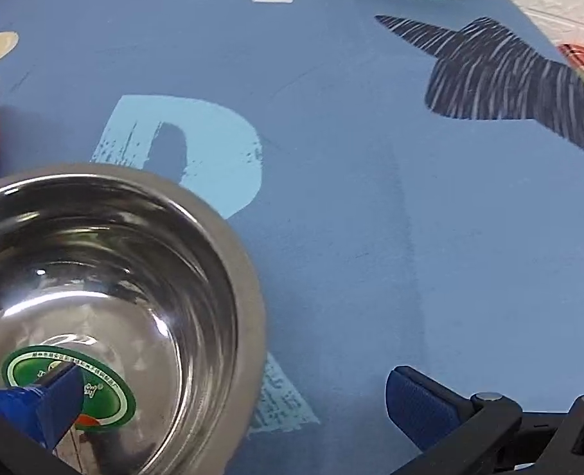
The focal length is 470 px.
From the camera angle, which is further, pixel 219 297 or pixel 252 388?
pixel 219 297

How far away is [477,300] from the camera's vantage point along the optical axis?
0.190 metres

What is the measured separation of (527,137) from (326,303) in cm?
18.4

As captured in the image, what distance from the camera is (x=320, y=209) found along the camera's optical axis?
8.67 inches

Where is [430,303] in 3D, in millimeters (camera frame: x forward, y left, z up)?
(189, -57, -26)

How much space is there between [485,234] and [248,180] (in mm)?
117

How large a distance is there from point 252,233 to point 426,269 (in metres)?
0.077

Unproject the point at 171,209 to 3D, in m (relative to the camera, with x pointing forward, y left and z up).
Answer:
(0.144, 0.037, 0.009)

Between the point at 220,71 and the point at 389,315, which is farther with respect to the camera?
the point at 220,71

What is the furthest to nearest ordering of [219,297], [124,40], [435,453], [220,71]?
[124,40] → [220,71] → [219,297] → [435,453]

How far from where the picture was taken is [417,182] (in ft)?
0.780

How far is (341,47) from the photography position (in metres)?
0.336

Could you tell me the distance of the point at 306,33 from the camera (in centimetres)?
35.0

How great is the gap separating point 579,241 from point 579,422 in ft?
0.563

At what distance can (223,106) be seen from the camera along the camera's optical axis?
27.5 cm

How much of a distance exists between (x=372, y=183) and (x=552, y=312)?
4.19 inches

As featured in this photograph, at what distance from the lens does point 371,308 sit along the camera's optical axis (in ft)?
0.610

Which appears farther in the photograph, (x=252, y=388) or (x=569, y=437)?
(x=252, y=388)

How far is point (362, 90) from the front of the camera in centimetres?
29.5

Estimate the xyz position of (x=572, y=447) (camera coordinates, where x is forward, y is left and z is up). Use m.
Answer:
(0.068, -0.051, -0.036)

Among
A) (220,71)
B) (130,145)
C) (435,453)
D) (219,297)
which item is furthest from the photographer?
(220,71)

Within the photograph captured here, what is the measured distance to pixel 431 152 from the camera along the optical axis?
0.255 meters
